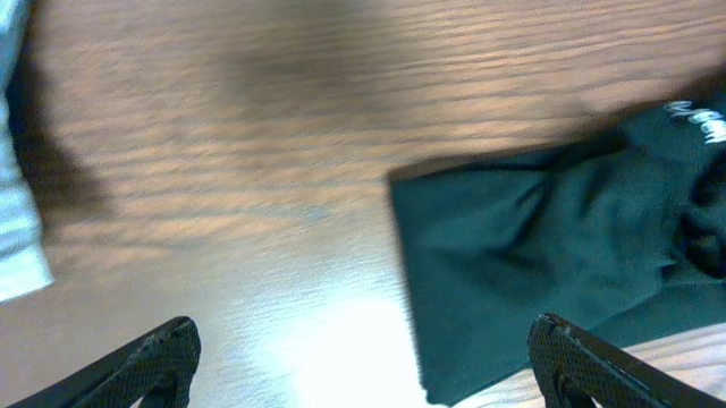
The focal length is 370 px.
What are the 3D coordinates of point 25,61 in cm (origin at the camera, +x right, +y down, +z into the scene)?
(-21.3, -8.9, 22.9)

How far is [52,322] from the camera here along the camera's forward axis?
22.9cm

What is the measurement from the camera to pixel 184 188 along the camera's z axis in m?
0.239

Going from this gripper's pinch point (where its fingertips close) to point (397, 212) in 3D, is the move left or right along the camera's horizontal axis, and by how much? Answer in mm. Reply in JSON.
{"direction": "right", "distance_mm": 23}

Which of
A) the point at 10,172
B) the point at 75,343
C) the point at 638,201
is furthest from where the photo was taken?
the point at 638,201

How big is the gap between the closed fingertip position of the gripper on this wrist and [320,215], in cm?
15.9

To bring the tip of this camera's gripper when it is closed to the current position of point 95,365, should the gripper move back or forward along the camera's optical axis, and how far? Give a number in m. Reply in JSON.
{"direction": "back", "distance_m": 0.029}

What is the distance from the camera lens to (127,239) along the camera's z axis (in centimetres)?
23.4

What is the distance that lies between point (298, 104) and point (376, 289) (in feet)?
0.446

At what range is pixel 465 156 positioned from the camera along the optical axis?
262 millimetres

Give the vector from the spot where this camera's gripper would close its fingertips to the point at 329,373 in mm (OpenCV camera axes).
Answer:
(-24, 81, 153)

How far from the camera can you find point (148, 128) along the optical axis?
0.777 ft

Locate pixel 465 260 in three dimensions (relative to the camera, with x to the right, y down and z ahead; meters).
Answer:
(0.070, 0.039, 0.259)

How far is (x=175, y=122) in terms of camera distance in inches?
9.41

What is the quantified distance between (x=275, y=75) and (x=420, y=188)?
0.125 m

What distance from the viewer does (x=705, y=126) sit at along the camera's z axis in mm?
249

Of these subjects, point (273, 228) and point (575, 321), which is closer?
point (273, 228)

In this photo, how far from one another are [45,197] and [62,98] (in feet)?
0.210

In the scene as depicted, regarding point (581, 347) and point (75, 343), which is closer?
point (581, 347)

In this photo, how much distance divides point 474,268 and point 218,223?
6.99 inches

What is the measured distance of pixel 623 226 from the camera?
0.260 m

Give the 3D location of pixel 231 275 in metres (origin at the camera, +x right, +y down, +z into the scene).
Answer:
(-0.088, 0.047, 0.242)

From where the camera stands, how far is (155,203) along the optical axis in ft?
0.777

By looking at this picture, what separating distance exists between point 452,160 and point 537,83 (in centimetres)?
8.7

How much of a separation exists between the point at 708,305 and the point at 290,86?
35.1cm

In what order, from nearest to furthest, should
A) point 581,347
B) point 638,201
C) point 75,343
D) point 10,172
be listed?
point 581,347 → point 10,172 → point 75,343 → point 638,201
